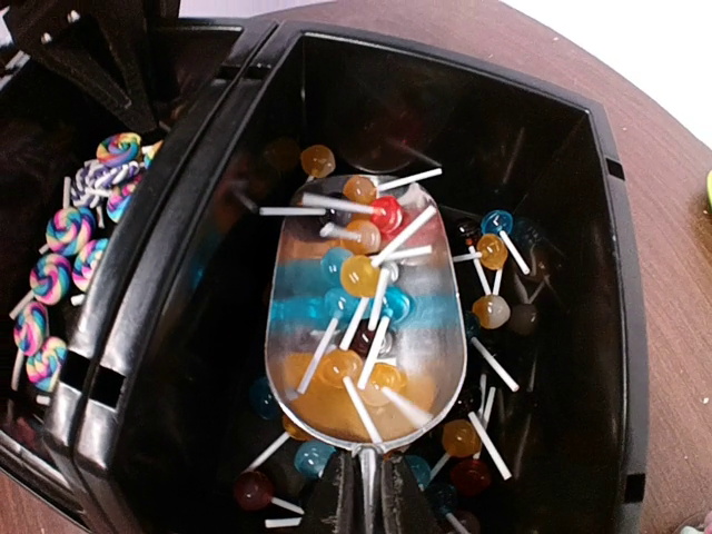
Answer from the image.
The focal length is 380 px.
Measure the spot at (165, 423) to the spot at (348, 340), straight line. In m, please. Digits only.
0.06
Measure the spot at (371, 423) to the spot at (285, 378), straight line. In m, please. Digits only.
0.03
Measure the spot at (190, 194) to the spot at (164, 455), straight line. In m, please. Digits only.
0.06
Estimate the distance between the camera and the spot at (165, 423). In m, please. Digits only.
0.07
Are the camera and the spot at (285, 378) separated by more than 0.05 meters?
yes
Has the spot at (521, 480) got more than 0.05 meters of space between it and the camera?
yes
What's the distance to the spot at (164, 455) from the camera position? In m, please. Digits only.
0.07
